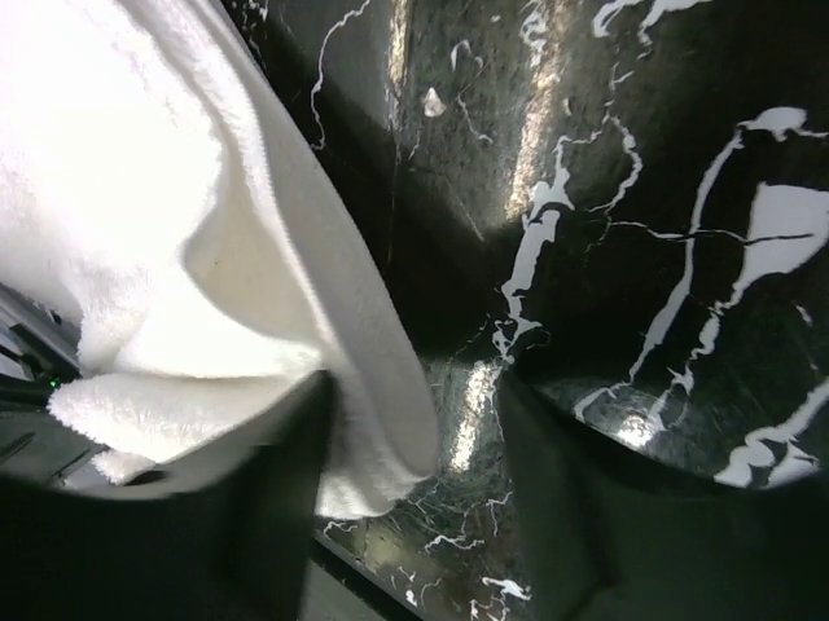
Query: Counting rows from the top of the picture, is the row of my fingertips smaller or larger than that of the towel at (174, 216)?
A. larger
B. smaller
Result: A.
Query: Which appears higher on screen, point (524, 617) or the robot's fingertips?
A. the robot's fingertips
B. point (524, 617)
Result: A.
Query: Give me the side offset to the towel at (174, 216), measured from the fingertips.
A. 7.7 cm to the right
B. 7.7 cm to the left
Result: B.
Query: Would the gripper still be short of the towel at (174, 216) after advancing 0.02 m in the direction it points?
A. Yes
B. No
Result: A.
